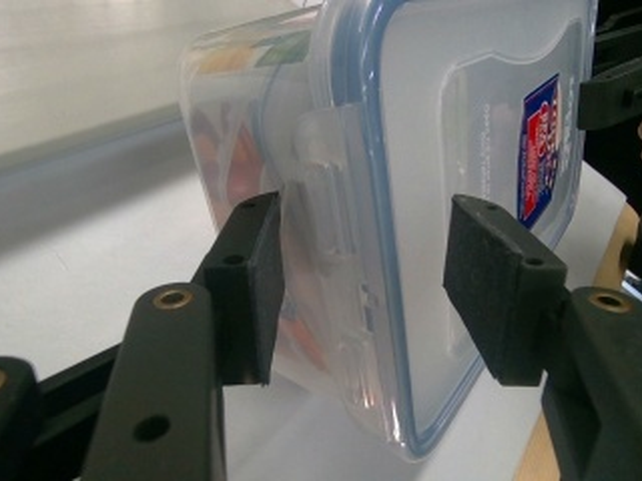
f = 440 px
Determine whether the container at <414, 151> is positioned at a distance of less than 0.08m from the camera. Answer in JSON.
=> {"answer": false}
Determine whether the point at <498, 49> is positioned at a distance of less than 0.1m from the camera. Answer in JSON.
=> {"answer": false}
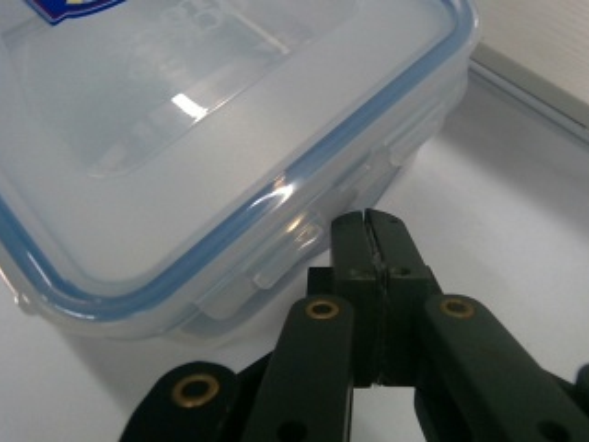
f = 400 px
Determine whether the point at <111, 352> is positioned at a distance of less than 0.21m from the camera. Answer in JSON.
=> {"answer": true}
Determine whether the point at <547, 45> is positioned at a distance of less than 0.089m from the camera. Answer in JSON.
=> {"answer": false}
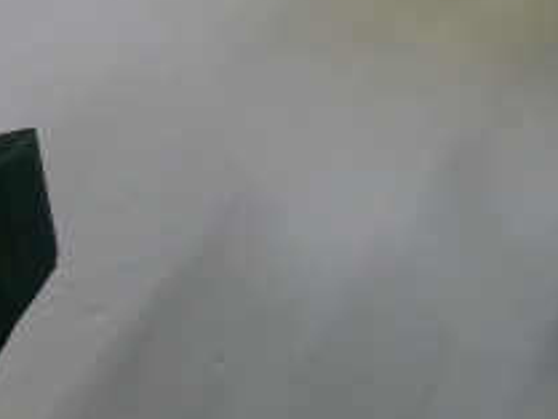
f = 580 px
Determine whether the point at <228, 257> is positioned at a distance of less than 0.07m from the camera. Answer in JSON.
=> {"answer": false}
Determine whether the point at <236, 65> is positioned at a distance of less than 0.079m from the camera. Answer in JSON.
=> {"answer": false}
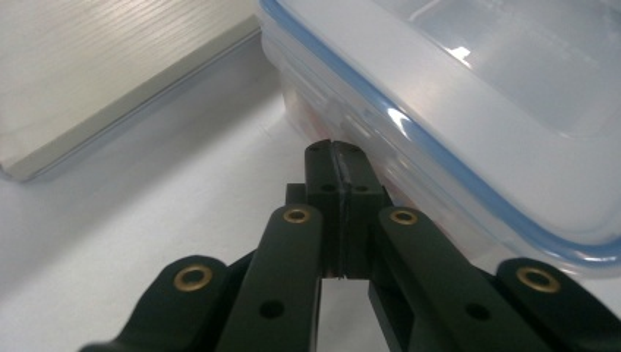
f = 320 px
Determine whether the point at <340, 144> is positioned at a distance of less than 0.09m from the camera. Answer in JSON.
=> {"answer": false}
Determine whether the point at <110, 55> is positioned at a distance of less than 0.069m from the camera. Answer in JSON.
=> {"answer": false}
